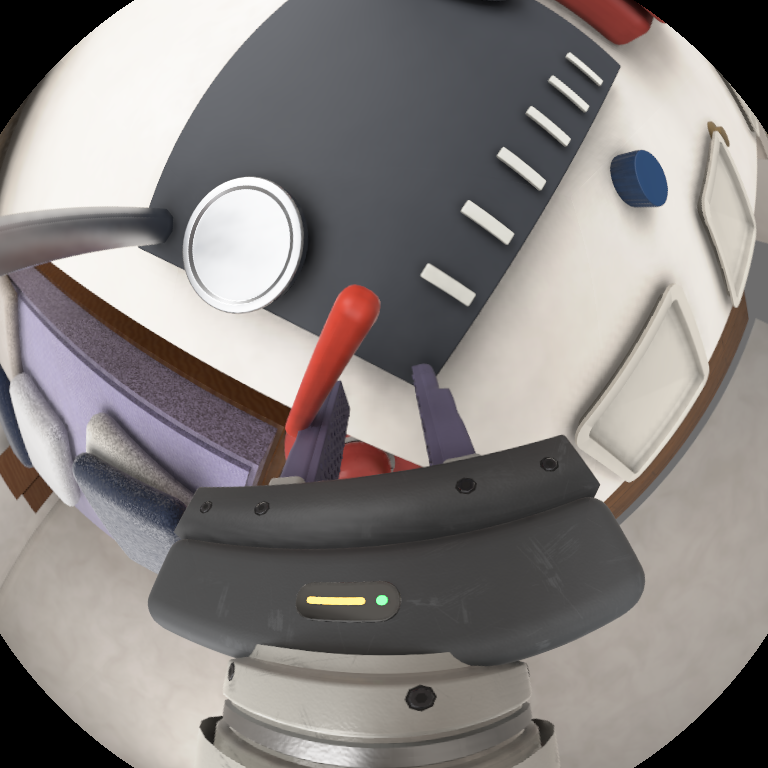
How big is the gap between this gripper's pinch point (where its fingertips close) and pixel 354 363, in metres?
0.038

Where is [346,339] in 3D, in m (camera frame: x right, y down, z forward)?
(-0.009, -0.010, 0.062)

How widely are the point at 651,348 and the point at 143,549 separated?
1390mm

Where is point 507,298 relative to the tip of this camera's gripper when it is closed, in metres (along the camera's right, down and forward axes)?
(0.083, -0.058, 0.009)

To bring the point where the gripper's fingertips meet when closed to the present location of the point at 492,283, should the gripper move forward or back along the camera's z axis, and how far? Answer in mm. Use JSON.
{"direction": "back", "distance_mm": 18}

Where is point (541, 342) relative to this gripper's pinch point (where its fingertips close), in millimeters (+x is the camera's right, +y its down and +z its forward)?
(115, -32, 22)

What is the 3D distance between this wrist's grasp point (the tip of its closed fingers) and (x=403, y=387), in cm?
4.1

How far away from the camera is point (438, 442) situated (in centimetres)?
9.0

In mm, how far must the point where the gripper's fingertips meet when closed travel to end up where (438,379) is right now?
53

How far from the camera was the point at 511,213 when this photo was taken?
0.382 feet

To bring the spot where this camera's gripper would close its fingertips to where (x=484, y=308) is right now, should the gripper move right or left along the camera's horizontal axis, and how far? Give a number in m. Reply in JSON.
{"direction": "right", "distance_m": 0.067}

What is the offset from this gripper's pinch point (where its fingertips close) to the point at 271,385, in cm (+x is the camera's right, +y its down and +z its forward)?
(-7.9, -0.1, 3.7)

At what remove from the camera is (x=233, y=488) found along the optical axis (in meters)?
0.069

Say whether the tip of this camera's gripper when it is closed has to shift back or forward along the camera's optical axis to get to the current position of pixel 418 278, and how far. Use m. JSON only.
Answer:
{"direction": "back", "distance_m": 0.018}

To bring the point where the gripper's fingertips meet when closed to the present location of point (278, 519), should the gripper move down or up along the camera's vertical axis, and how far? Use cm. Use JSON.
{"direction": "down", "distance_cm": 3.0}

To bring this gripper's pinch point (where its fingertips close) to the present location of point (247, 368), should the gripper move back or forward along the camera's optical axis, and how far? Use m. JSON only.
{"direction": "forward", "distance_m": 0.031}

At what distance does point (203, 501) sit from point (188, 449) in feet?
2.876

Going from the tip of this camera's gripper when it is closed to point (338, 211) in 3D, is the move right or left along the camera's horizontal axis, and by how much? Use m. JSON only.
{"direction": "left", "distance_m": 0.020}

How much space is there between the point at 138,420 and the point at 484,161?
1.072 metres

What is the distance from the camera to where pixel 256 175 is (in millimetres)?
106
